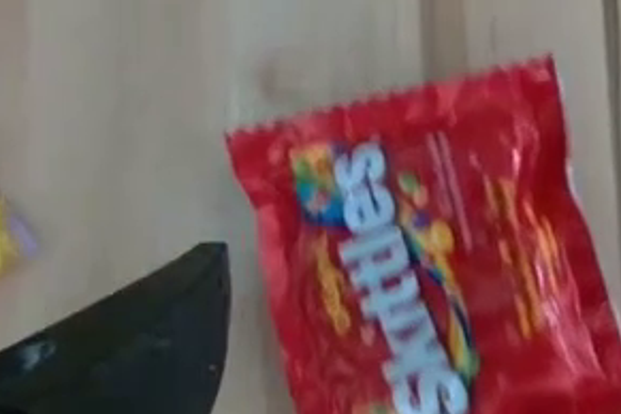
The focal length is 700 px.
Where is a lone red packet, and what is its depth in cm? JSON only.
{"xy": [432, 284], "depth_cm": 14.5}
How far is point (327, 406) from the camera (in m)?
0.14
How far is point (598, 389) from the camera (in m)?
0.15
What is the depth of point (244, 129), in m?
0.15
